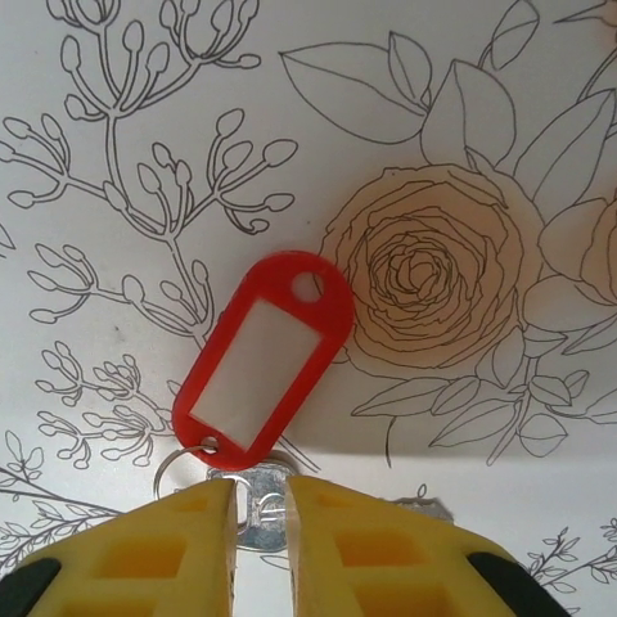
Would a hand coming straight in from the left edge of the frame pass the printed rose near (426, 277)'s horizontal position before reaching the red-tagged key near (255, 512)'s? no
Suppose the printed rose near (426, 277) gets carried past the red-tagged key near (255, 512) to its far side. Would it go left or right across the image? left
